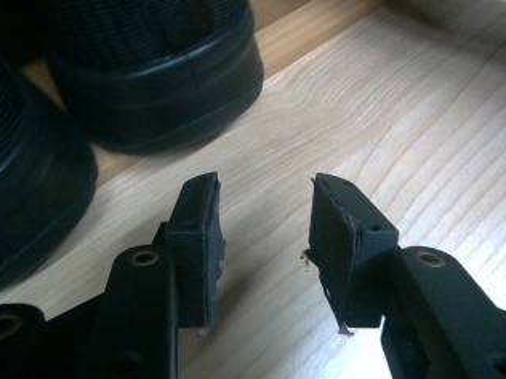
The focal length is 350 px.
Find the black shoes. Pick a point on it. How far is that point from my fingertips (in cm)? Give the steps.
Where the fingertips would meet: pixel (263, 215), depth ≈ 11.4 cm
Black shoes: pixel (136, 72), depth ≈ 10.7 cm
Forward = object depth - fingertip depth = 10.7 - 11.4 = -0.7 cm
Right of the fingertips ≈ -3.9 cm
Down from the fingertips ≈ -4.4 cm
Total distance = √(forward² + right² + down²) = √((-0.7)² + (-3.9)² + (-4.4)²) = 5.9 cm
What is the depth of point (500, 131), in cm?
16.3
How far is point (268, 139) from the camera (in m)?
0.16
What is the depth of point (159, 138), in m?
0.13
